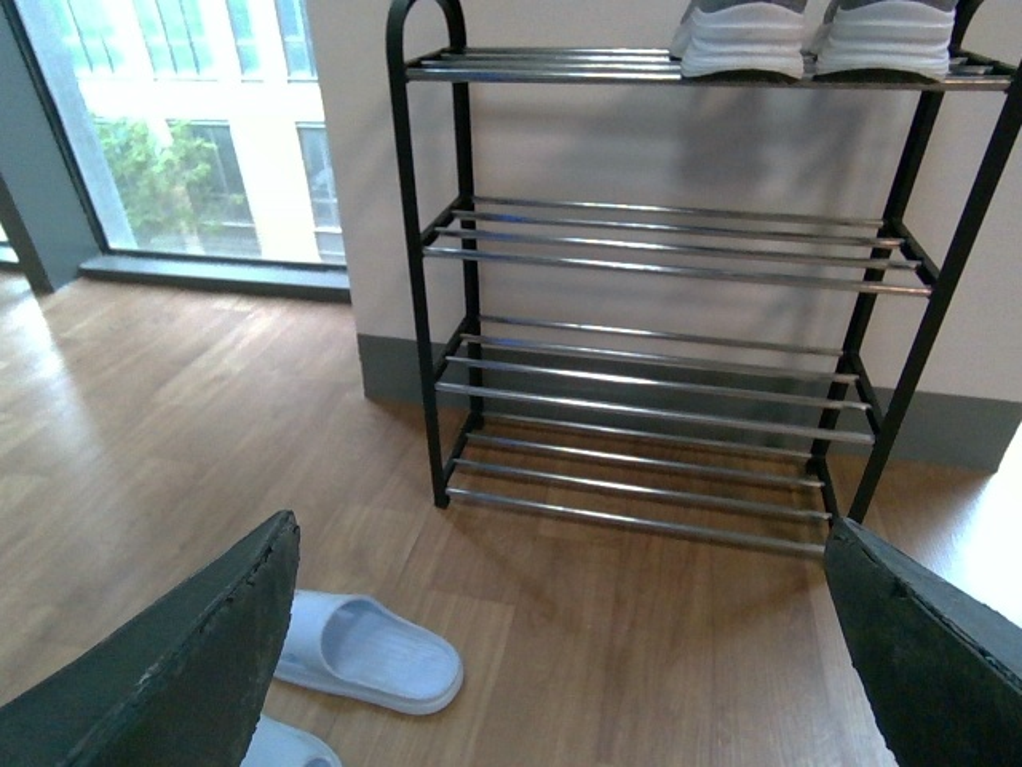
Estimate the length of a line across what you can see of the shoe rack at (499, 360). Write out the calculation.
Real size ≈ 49.4 cm
Opposite edges: (411, 278), (958, 278)
Size in the image = 958 − 411 = 547 px
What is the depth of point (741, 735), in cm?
59.5
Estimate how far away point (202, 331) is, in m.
1.27
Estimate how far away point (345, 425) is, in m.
1.00
